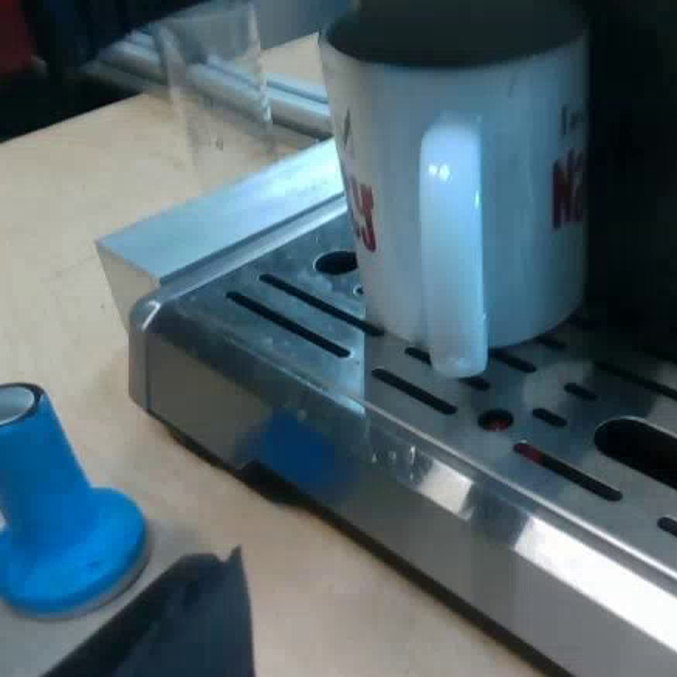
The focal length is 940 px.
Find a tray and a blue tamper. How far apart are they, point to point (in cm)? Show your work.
Tray: pixel (428, 463), depth: about 27.5 cm
Blue tamper: pixel (47, 510), depth: about 29.6 cm
Offset in the image plane: about 12.0 cm
Depth offset = 29.6 - 27.5 = 2.1 cm
Total distance = sqrt(offset in the image plane^2 + depth offset^2) = sqrt(12.0^2 + 2.1^2) = 12.2 cm
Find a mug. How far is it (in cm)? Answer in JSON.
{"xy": [460, 169], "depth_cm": 24.5}
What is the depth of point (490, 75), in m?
0.256
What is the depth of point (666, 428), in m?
0.278
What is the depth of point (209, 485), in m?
0.353
